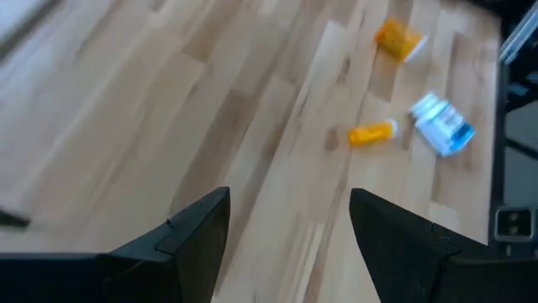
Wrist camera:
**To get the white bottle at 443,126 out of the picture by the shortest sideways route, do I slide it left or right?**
Right

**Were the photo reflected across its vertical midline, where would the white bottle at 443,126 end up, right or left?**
Left

